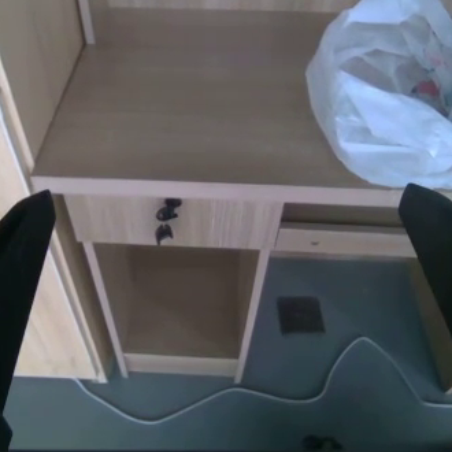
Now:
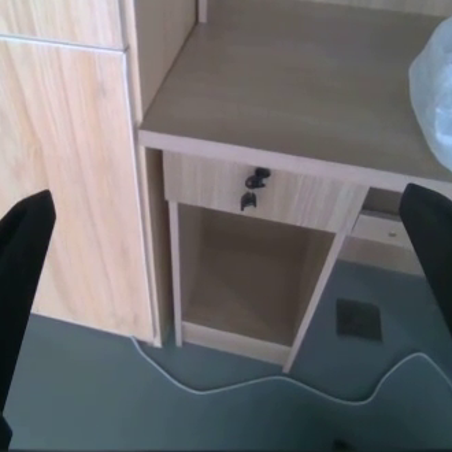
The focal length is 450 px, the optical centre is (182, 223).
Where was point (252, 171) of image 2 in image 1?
[162, 203]
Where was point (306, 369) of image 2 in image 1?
[257, 375]
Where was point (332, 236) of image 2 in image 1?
[256, 252]
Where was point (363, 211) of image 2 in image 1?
[284, 225]
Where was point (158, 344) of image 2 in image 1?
[102, 380]
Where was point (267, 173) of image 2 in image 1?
[178, 202]
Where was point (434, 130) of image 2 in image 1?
[337, 138]
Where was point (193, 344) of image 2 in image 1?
[140, 372]
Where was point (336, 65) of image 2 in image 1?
[234, 75]
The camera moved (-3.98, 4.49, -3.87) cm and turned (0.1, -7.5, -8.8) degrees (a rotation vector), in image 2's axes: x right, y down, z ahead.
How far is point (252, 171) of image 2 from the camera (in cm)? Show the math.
In image 1: (162, 203)
Lens distortion: small
Without the rotation = (162, 203) rotated by (-0.1, 7.5, 8.8) degrees = (224, 205)
Disparity in y = 205 - 171 = 34 px
Pixels from centre = 205 - 223 = -18 px
Depth = (focal length * move down - pixels from centre * move ahead) / disparity = (450 * 4.49 - (-18) * (-3.87)) / 34 = (2020.5 - 69.66) / 34 = 1950.84 / 34 = 57.4 cm
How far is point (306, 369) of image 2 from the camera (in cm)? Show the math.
In image 1: (257, 375)
Lens distortion: small
Without the rotation = (257, 375) rotated by (-0.1, 7.5, 8.8) degrees = (294, 395)
Disparity in y = 395 - 369 = 26 px
Pixels from centre = 395 - 223 = 172 px
Depth = (focal length * move down - pixels from centre * move ahead) / disparity = (450 * 4.49 - 172 * (-3.87)) / 26 = (2020.5 - (-665.64)) / 26 = 2686.14 / 26 = 103.3 cm
